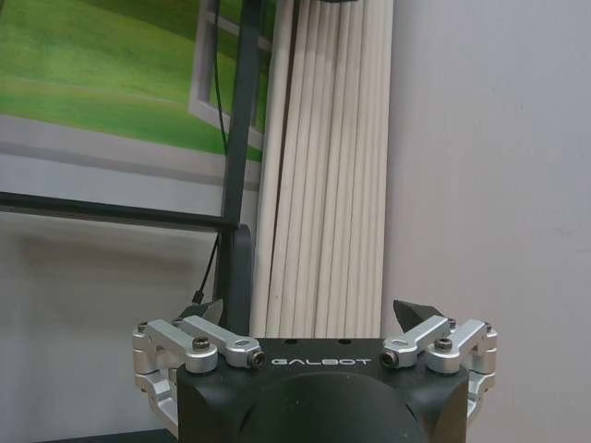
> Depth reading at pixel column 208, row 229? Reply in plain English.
The z-distance from the camera to pixel column 208, row 229 is 70.5 cm.
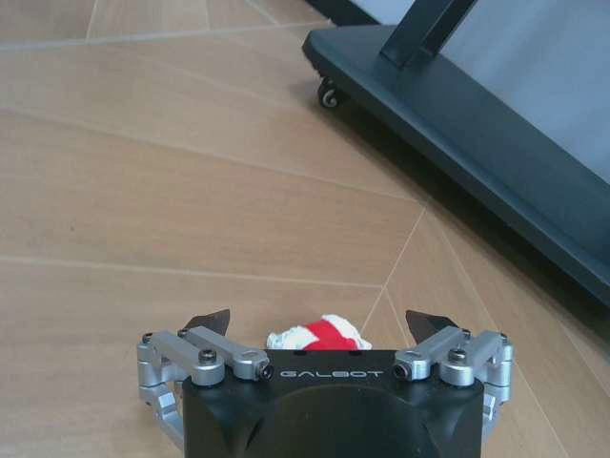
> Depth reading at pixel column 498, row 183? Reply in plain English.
The z-distance from the camera to pixel column 498, row 183 is 43.6 cm.
